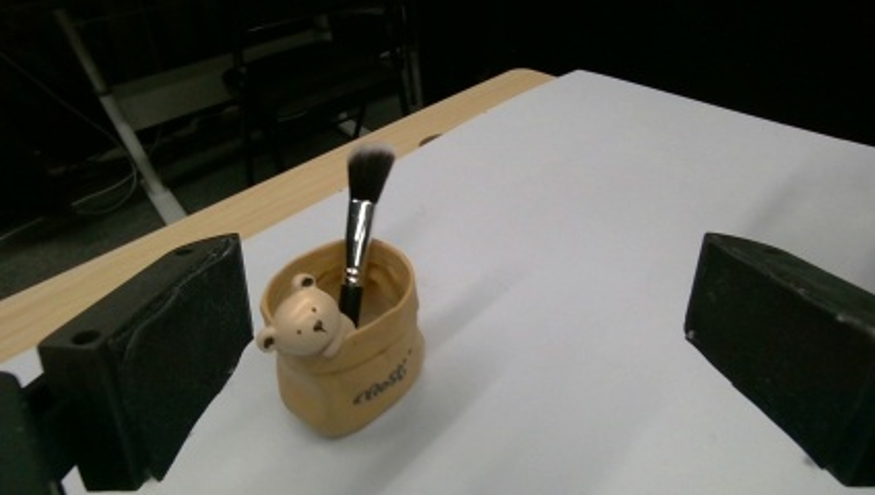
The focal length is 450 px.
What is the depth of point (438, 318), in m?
0.30
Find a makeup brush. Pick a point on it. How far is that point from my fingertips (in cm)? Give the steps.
Where the fingertips would meet: at (477, 255), depth ~ 11.2 cm
Makeup brush: at (372, 157), depth ~ 23.6 cm
Ahead = object depth - fingertip depth = 23.6 - 11.2 = 12.4 cm
Right of the fingertips ~ -4.4 cm
Down from the fingertips ~ -4.9 cm
Total distance = sqrt(ahead**2 + right**2 + down**2) = sqrt(12.4**2 + (-4.4)**2 + (-4.9)**2) = 14.0 cm
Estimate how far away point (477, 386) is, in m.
0.26
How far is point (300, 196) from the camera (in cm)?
44.3
